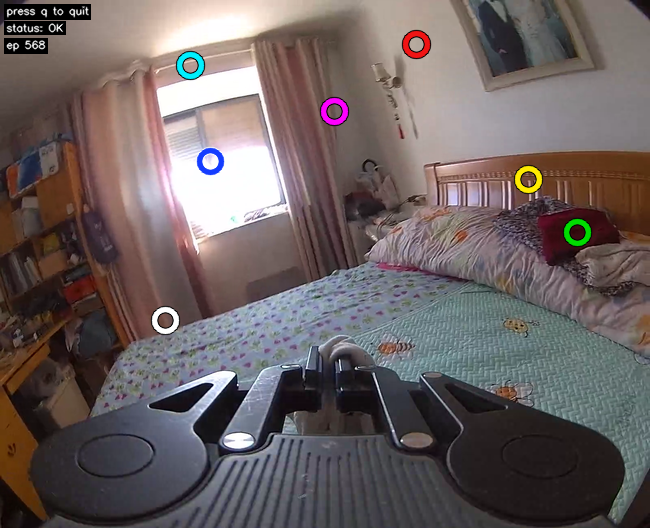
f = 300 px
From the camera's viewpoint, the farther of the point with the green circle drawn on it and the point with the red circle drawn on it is the point with the red circle drawn on it.
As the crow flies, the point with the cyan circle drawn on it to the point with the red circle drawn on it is 1.8 metres.
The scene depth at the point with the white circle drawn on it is 2.1 metres.
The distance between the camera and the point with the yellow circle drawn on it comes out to 1.2 metres.
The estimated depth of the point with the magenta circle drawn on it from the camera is 2.5 metres.
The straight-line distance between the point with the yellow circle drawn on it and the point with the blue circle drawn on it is 2.4 metres.
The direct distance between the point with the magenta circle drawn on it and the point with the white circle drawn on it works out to 2.3 metres.
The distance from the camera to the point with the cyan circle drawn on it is 1.9 metres.
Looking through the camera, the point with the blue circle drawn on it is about 2.3 metres away.
